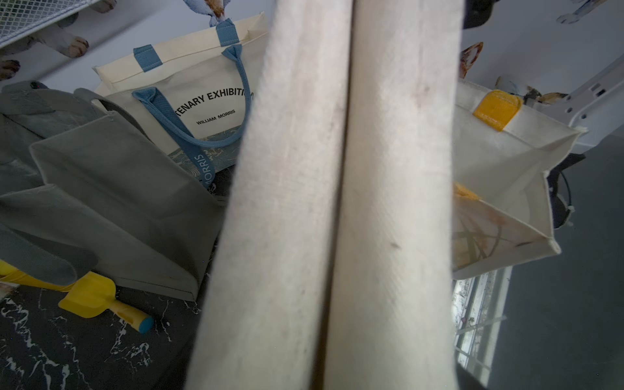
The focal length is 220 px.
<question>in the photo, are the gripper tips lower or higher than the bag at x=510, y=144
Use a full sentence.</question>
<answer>The gripper tips are lower in the photo.</answer>
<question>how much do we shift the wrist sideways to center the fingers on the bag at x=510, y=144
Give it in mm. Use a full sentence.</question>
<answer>The side-to-side move that centers the gripper on the bag at x=510, y=144 is 253 millimeters right.</answer>
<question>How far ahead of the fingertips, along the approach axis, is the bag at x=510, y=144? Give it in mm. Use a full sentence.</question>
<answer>Only counting the approach direction, the bag at x=510, y=144 is forward of the fingertip plane by 201 millimeters.</answer>
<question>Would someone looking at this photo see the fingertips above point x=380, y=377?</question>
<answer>Yes.</answer>
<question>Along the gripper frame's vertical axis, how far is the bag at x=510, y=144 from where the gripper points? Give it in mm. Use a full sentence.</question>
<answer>Viewed through the wrist-mounted camera, the bag at x=510, y=144 is displaced vertically from the gripper's boresight by 15 millimeters up.</answer>
